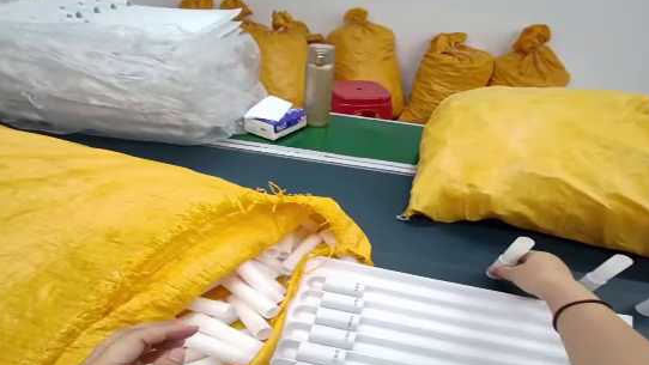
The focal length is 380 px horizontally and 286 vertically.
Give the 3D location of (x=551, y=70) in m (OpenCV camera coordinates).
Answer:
(1.220, -0.774, 2.188)

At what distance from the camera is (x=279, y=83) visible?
1918 mm

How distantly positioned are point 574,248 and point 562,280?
294 mm

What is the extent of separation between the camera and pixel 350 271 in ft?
1.576

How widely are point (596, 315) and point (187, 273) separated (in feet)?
1.355

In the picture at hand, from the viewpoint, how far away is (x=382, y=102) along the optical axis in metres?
1.807

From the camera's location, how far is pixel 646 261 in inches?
24.33

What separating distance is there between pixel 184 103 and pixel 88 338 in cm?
54.9

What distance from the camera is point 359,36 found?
208.7 centimetres

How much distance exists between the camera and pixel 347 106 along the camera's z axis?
1.724 meters

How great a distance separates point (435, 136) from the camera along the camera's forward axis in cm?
70.3

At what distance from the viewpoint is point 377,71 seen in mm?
2145

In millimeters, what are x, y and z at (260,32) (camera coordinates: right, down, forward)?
(-285, -863, 1885)

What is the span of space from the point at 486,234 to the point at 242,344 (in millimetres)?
471

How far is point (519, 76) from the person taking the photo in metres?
2.268

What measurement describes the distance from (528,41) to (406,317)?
2.275 metres

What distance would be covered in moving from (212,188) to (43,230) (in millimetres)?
225

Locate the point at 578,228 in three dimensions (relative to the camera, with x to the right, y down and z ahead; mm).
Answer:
(402, 99, 581)
